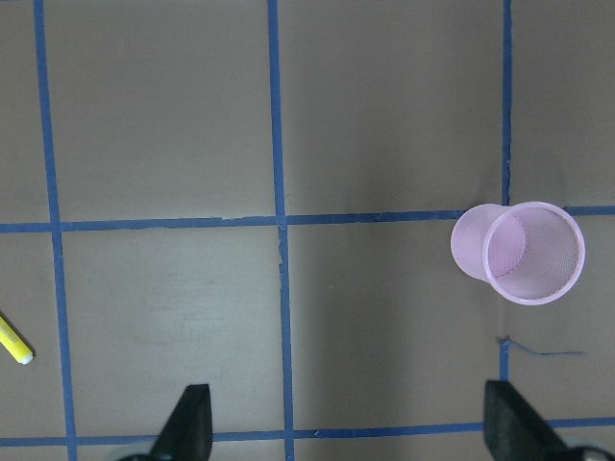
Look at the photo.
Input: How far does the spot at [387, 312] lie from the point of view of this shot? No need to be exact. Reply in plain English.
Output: From the lens, the spot at [387, 312] is about 0.49 meters away.
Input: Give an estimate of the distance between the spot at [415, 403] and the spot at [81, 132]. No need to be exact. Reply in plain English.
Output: Measured in 3D, the distance from the spot at [415, 403] to the spot at [81, 132] is 0.47 meters.
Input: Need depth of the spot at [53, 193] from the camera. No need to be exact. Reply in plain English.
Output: Along the camera's viewing axis, the spot at [53, 193] is 0.47 meters out.
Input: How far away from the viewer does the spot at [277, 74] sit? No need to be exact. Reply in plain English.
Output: The estimated depth of the spot at [277, 74] from the camera is 0.47 meters.
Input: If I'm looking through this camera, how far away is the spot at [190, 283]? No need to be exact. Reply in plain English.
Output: The camera depth at the spot at [190, 283] is 0.48 meters.
